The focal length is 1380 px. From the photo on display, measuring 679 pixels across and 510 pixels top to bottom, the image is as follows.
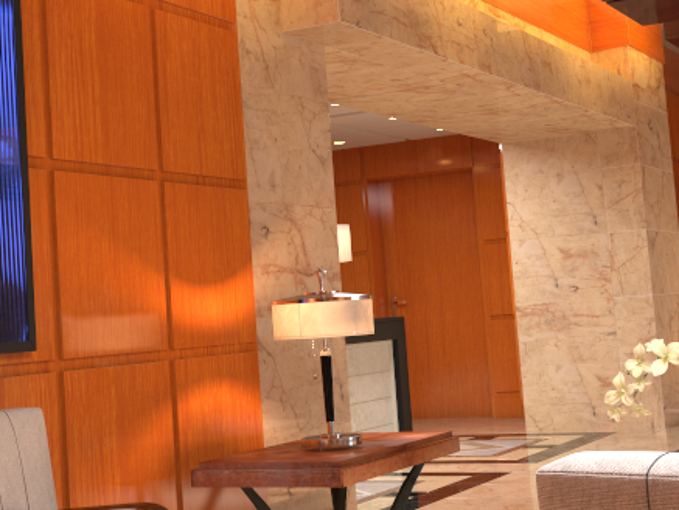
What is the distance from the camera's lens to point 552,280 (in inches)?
516

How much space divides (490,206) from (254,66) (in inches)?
313

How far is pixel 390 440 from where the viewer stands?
6.40m

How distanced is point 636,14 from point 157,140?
209 inches

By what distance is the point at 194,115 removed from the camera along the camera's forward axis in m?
6.46

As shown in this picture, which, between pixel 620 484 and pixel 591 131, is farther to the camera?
pixel 591 131

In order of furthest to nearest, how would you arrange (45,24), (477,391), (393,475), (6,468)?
(477,391) → (393,475) → (45,24) → (6,468)

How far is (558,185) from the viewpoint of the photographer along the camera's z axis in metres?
13.1

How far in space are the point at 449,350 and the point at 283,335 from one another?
944 centimetres

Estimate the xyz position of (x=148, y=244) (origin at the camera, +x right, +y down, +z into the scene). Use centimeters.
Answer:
(-84, -4, 603)

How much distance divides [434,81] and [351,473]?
4.31m

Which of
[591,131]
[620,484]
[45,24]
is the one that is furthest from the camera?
[591,131]

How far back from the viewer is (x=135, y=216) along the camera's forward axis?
5955 mm

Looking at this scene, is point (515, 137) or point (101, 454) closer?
point (101, 454)

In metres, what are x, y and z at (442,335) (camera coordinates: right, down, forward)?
(1.13, 0.88, 15.40)

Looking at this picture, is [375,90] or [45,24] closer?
[45,24]

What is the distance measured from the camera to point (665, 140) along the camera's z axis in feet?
45.2

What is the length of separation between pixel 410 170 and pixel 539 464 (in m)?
5.39

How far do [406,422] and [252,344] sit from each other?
5540 mm

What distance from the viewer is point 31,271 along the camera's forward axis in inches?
205

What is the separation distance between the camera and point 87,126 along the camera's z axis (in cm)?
569

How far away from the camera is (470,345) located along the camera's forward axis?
15261 millimetres

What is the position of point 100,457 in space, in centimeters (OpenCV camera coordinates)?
(-97, 82, 560)
